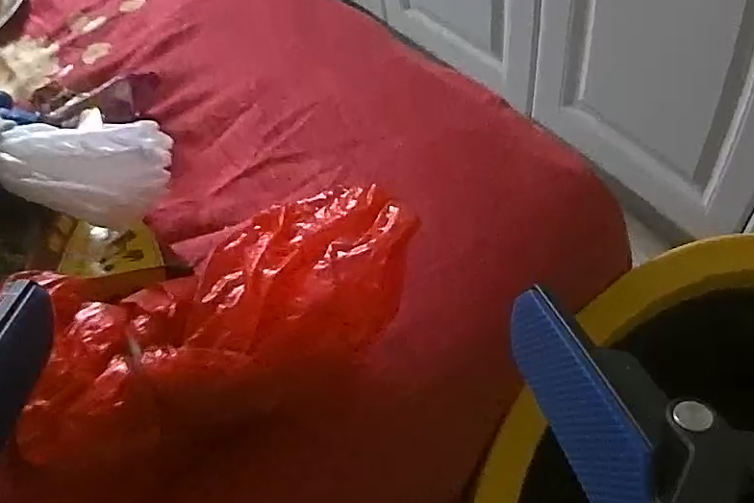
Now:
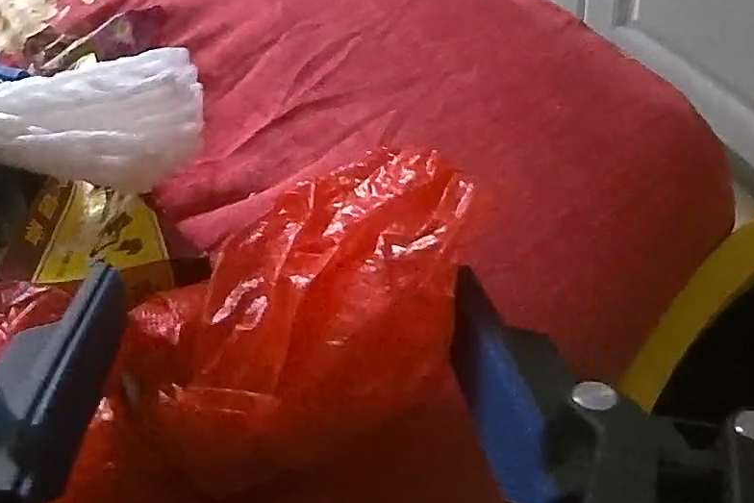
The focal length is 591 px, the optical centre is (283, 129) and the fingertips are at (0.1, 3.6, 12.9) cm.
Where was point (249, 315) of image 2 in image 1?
[230, 297]
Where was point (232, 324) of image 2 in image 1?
[216, 304]
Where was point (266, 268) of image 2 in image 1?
[245, 265]
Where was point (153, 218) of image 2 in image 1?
[152, 236]
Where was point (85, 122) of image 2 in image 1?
[75, 175]
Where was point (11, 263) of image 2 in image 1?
[38, 263]
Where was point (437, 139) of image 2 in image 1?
[375, 182]
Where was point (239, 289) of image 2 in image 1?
[223, 280]
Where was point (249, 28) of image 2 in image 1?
[228, 95]
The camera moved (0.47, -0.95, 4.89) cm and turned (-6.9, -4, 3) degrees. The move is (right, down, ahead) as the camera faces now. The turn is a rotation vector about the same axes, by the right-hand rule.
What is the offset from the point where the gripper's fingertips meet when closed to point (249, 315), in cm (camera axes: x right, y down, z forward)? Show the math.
Match in image 1: (230, 297)
Lens distortion: small
Corrected for the turn = (230, 297) rotated by (6.9, 4, -3) degrees = (279, 223)
Disparity in y = 223 - 315 = -92 px
Pixels from centre = 223 - 129 = 94 px
Depth = (focal length * move down - pixels from centre * move ahead) / disparity = (591 * (-0.95) - 94 * 4.89) / (-92) = (-561.45 - 459.66) / (-92) = -1021.11 / (-92) = 11.1 cm
Right of the camera = (x - centre x) * depth / focal length = (249 - 283) * 11.1 / 591 = -0.6 cm
Down from the camera = (y - centre y) * depth / focal length = (315 - 129) * 11.1 / 591 = 3.5 cm
From the fingertips = (right, down, depth) - fingertips = (-0.6, 3.5, 11.1) - (0.1, 3.6, 12.9) = (-0.7, -0.1, -1.8) cm
Between the fingers? yes
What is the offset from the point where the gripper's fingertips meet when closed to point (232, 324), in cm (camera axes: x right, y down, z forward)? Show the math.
Match in image 1: (216, 304)
Lens distortion: small
Corrected for the turn = (216, 304) rotated by (6.9, 4, -3) degrees = (266, 230)
Disparity in y = 230 - 324 = -94 px
Pixels from centre = 230 - 129 = 101 px
Depth = (focal length * move down - pixels from centre * move ahead) / disparity = (591 * (-0.95) - 101 * 4.89) / (-94) = (-561.45 - 493.89) / (-94) = -1055.34 / (-94) = 11.2 cm
Right of the camera ~ -1.0 cm
Down from the camera ~ 3.9 cm
From the fingertips = (right, down, depth) - fingertips = (-1.0, 3.9, 11.2) - (0.1, 3.6, 12.9) = (-1.1, 0.3, -1.7) cm
Between the fingers? yes
